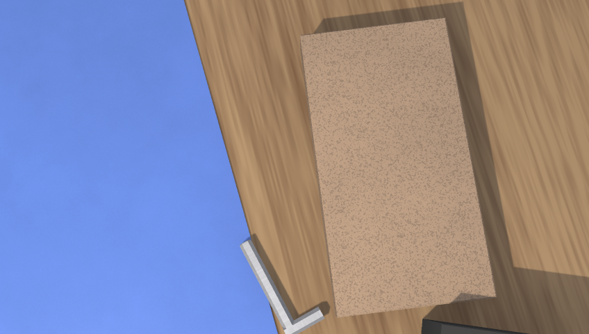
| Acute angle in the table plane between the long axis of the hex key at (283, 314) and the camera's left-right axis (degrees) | 61° |
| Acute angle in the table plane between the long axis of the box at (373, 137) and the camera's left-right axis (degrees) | 83° |
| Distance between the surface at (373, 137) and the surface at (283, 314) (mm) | 109 mm |
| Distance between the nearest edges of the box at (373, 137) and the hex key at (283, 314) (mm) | 6 mm |
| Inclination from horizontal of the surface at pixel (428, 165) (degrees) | 0° |
